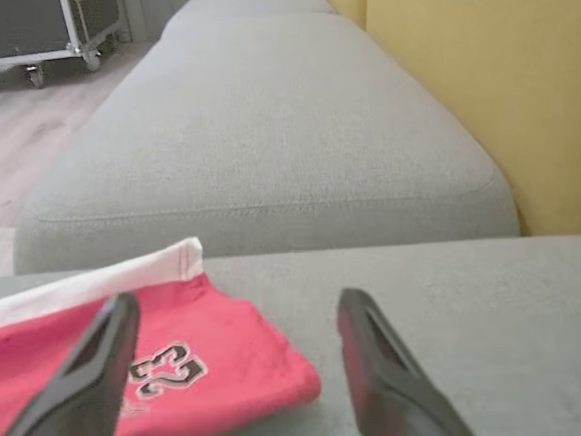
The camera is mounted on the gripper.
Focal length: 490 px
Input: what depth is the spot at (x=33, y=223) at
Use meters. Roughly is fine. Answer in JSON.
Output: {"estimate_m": 0.52}
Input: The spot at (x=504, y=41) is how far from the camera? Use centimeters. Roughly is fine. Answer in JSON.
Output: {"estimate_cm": 62}
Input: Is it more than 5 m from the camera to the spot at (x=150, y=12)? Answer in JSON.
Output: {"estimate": false}
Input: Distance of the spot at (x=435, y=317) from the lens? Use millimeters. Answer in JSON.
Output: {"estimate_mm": 286}
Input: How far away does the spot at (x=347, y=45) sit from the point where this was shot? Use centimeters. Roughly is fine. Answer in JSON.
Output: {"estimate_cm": 102}
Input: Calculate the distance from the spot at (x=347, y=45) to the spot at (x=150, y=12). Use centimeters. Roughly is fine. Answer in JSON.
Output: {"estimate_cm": 269}
